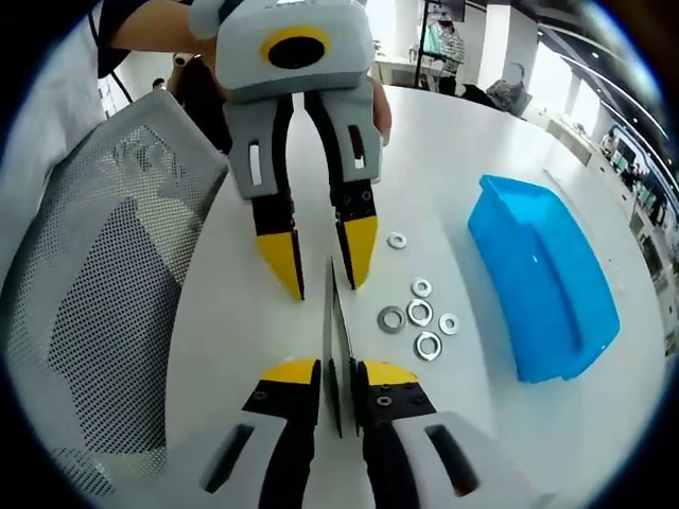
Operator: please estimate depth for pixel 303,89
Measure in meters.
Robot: That's 0.09 m.
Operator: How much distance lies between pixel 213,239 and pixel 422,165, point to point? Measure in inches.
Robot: They're about 10 in apart.
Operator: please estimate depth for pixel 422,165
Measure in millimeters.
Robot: Close to 247 mm.
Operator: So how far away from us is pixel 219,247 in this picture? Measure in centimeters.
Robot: Its depth is about 17 cm.
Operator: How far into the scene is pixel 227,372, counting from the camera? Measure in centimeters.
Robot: Depth: 12 cm.
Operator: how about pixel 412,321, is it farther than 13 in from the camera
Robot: No.
